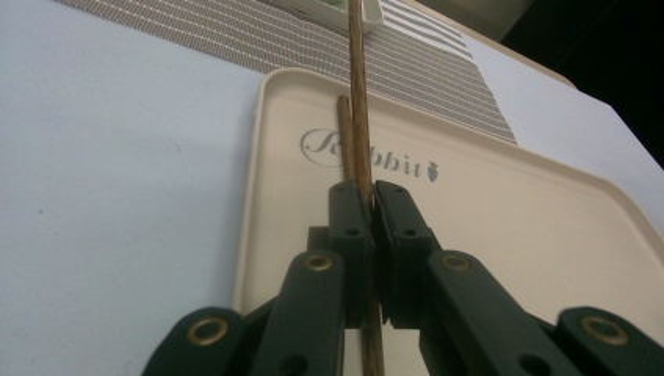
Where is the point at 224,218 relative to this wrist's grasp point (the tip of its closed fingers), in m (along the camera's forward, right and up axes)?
(0.037, -0.057, -0.006)

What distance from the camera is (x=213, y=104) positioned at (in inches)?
7.39

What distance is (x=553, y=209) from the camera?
11.06 inches

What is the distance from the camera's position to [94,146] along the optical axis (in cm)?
14.6

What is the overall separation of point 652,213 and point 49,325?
0.521m

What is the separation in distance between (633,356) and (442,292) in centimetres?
2.7

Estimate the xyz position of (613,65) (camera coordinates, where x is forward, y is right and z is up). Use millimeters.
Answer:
(1215, 1012, 443)

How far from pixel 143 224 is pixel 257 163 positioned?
0.196ft

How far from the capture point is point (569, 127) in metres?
0.421

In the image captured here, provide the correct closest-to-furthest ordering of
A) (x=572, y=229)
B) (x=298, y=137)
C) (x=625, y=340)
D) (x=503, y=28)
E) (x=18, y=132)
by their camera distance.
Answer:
(x=625, y=340) → (x=18, y=132) → (x=298, y=137) → (x=572, y=229) → (x=503, y=28)

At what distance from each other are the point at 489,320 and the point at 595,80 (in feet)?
5.243

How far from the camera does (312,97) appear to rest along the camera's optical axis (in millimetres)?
223

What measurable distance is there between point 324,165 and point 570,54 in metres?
1.488

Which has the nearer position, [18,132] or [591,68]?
[18,132]

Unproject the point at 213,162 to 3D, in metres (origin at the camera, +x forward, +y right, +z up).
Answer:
(0.165, -0.058, 0.013)

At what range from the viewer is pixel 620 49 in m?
1.188

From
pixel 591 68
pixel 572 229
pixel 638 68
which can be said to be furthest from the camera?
pixel 591 68

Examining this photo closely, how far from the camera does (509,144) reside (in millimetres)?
288

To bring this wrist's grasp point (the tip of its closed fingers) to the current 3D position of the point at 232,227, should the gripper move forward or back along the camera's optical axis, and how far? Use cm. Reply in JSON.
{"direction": "forward", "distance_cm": 3.7}

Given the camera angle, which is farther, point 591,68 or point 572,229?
point 591,68

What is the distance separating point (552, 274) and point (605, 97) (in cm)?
138.0

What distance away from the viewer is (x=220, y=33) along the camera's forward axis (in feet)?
0.748

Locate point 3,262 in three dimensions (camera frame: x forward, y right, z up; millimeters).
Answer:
(109, -106, -24)

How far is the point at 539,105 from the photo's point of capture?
420 millimetres

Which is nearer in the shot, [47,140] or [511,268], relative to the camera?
[47,140]

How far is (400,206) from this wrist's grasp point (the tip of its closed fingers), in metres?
0.026

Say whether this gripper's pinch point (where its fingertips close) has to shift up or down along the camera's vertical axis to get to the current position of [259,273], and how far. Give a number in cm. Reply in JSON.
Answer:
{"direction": "down", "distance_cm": 2.8}
